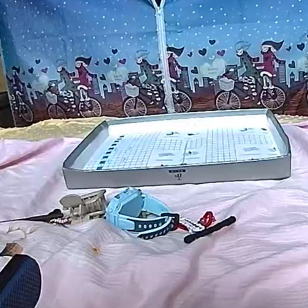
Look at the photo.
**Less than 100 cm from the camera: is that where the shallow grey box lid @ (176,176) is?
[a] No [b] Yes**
b

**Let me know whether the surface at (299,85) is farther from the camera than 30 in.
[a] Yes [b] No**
a

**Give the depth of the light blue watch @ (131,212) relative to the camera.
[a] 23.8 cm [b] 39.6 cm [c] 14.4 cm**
b

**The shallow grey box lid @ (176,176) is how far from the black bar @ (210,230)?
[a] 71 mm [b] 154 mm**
b

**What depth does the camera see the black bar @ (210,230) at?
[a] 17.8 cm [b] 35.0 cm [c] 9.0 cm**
b

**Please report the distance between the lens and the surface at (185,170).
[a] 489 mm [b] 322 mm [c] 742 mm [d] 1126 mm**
a

